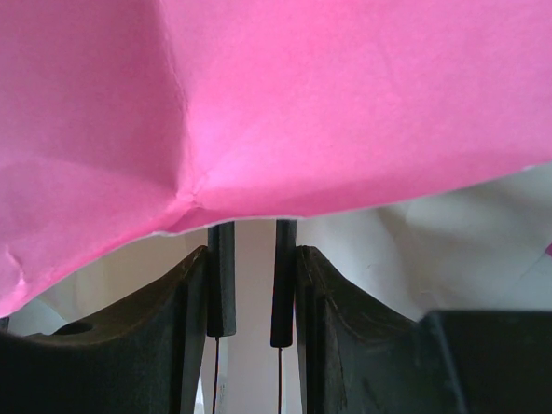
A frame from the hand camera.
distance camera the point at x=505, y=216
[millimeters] Approx. 117mm.
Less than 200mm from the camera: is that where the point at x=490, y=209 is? Yes.
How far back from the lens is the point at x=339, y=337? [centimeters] Approx. 6.6cm.
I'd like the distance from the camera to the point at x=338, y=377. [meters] Approx. 0.067m.
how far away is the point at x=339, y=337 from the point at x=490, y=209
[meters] Approx. 0.080m.
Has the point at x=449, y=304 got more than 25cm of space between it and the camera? No.
